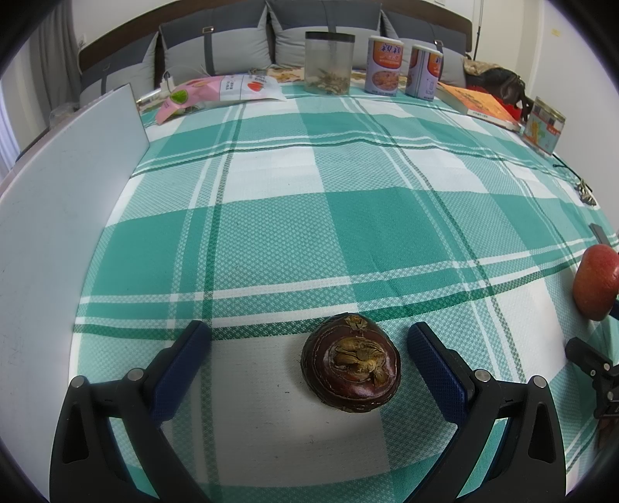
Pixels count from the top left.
- The surface at <256, 325> is how far from the camera? Reply in plain English.
- Approximately 11.3 cm.
- Answer this for the image: the surface at <229, 404> closer to the camera than the surface at <289, 106>?
- Yes.
- Is the surface at <267, 292> or is the surface at <191, 124> the farther one from the camera? Reply in plain English.
- The surface at <191, 124>, by depth.
- Give me the range from the camera to the surface at <197, 260>. Reply in plain English.
- About 13.7 cm from the camera.
- Give the depth of the surface at <420, 385> relative to the camera. Reply in plain English.
- About 9.2 cm from the camera.
